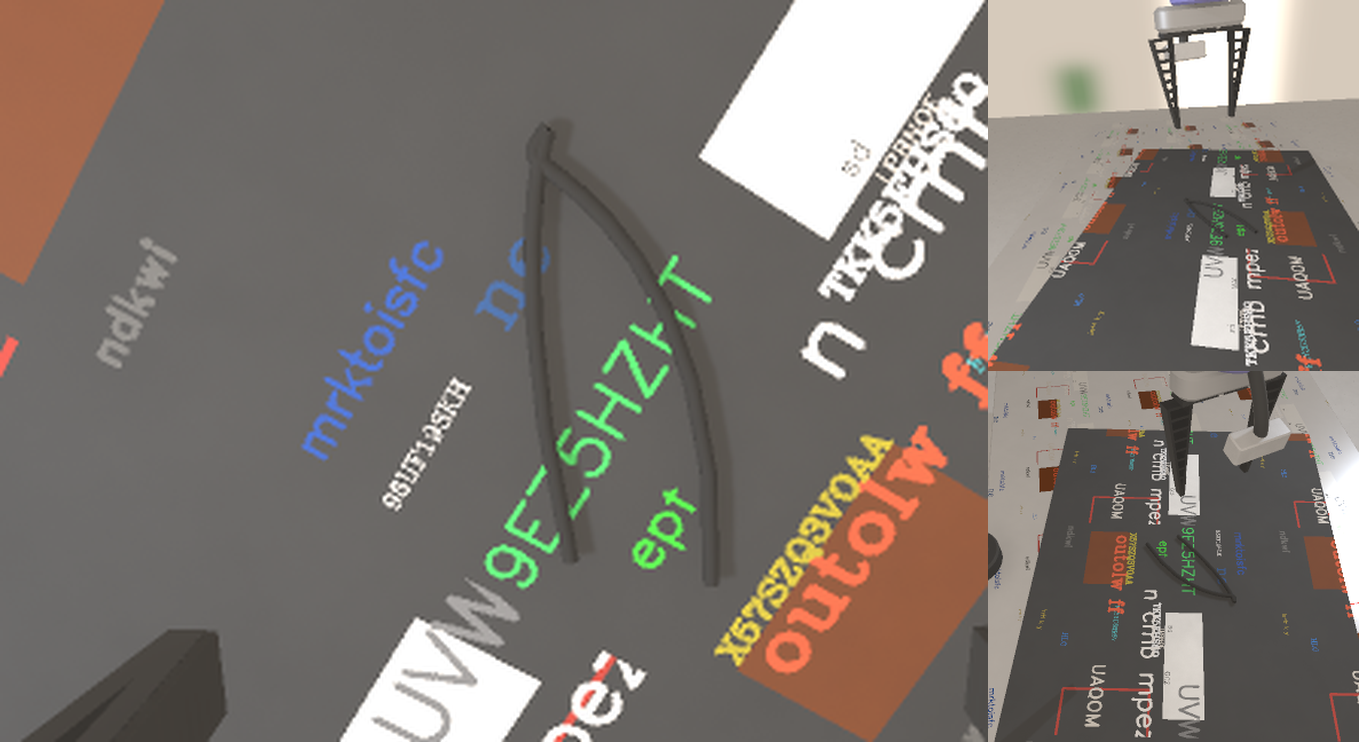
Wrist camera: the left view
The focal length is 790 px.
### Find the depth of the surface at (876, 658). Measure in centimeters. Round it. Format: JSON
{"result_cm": 27}

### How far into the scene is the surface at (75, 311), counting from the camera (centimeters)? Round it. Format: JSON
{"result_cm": 26}

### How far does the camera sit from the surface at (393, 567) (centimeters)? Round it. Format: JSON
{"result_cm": 27}

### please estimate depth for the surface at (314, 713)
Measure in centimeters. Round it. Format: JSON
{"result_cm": 28}

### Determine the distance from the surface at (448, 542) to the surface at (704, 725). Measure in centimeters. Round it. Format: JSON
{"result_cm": 11}

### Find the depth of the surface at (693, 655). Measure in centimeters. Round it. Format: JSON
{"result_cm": 27}

